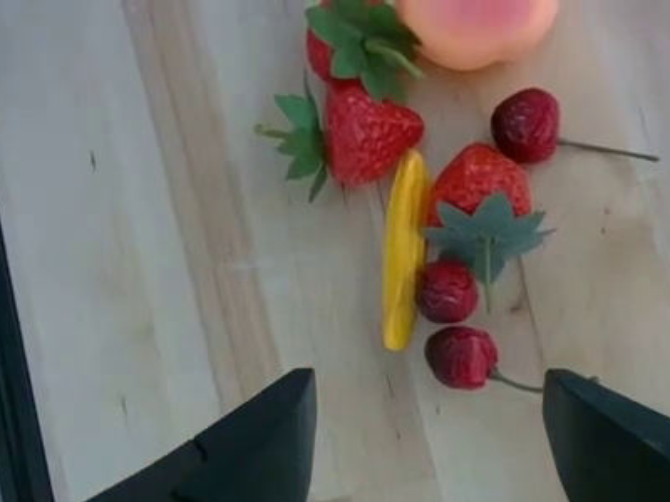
**Sideways and up-down adjustment to point the claw at the yellow slice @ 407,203? No need to be exact. Use a full sentence.**
Getting the TCP in line with the yellow slice takes 1 cm left and 2 cm up.

**Tell me the along-axis distance from the gripper's tips to the yellow slice. No need to be exact. Use a full sentence.**
Along the tool axis, the yellow slice sits beyond the tool tip by 8 cm.

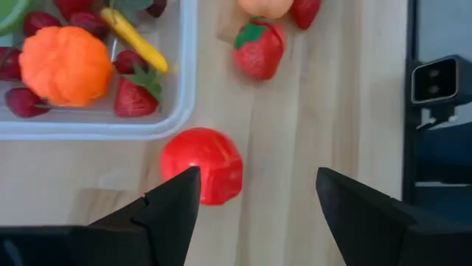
**Tell me the along-axis distance from the gripper's tips to the red ball @ 200,148. No need to be exact. Use a full sentence.**
Along the tool axis, the red ball @ 200,148 sits beyond the tool tip by 5 cm.

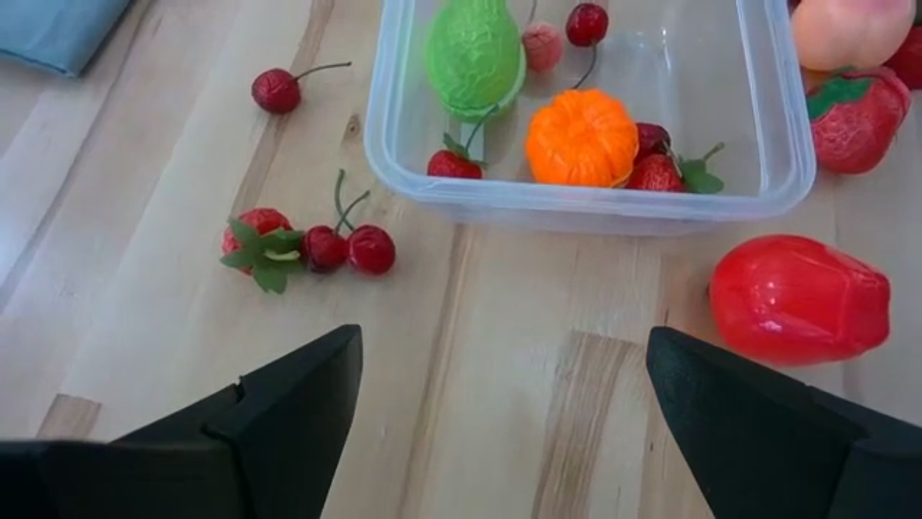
**Tell me the along-axis distance from the gripper's tips to the textured strawberry @ 859,103. No need to be exact. Use a full sentence.**
Along the tool axis, the textured strawberry @ 859,103 sits beyond the tool tip by 13 cm.

